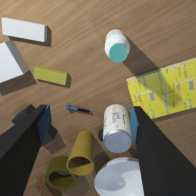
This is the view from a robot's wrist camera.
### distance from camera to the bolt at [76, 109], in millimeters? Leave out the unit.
489

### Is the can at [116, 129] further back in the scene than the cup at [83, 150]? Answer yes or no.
no

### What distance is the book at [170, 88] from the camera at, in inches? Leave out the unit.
17.4

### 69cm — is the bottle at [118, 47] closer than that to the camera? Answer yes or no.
yes

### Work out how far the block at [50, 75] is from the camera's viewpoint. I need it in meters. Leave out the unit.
0.447

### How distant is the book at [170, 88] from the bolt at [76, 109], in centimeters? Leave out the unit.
24.9

